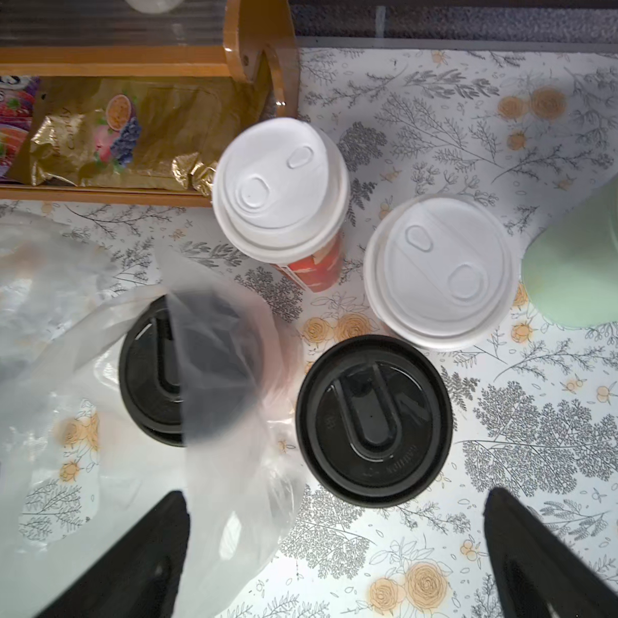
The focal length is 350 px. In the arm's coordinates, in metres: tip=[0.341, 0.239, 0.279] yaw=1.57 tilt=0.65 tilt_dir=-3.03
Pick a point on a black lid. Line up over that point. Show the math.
Black lid: pixel (374, 404)
Spot straight below the gripper: (349, 447)
Offset right in the image ≈ 0.013 m
Offset up in the image ≈ 0.020 m
Image right, in the arm's axes = (cos(yaw), sin(yaw)) = (cos(1.57), sin(1.57)) = (0.001, 1.000)
Image up, in the arm's axes = (-sin(yaw), cos(yaw)) = (-1.000, 0.001)
Move = offset right * image right + offset up * image up = 0.013 * (0.001, 1.000) + 0.020 * (-1.000, 0.001) = (-0.020, 0.013) m
Goal = tip + move = (0.341, 0.239) + (-0.020, 0.013) = (0.321, 0.252) m
Distance to move = sqrt((-0.020)^2 + 0.013^2) = 0.024 m
Lined up before the move (within 0.02 m)? 0.024 >= 0.02, so no
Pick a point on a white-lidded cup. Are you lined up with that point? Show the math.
White-lidded cup: pixel (442, 256)
Spot straight below the gripper: (349, 447)
Offset right in the image ≈ 0.053 m
Offset up in the image ≈ 0.097 m
Image right, in the arm's axes = (cos(yaw), sin(yaw)) = (cos(1.57), sin(1.57)) = (0.001, 1.000)
Image up, in the arm's axes = (-sin(yaw), cos(yaw)) = (-1.000, 0.001)
Move = offset right * image right + offset up * image up = 0.053 * (0.001, 1.000) + 0.097 * (-1.000, 0.001) = (-0.097, 0.053) m
Goal = tip + move = (0.341, 0.239) + (-0.097, 0.053) = (0.244, 0.292) m
Distance to move = sqrt((-0.097)^2 + 0.053^2) = 0.111 m
Lined up (within 0.02 m)? 0.111 >= 0.02, so no
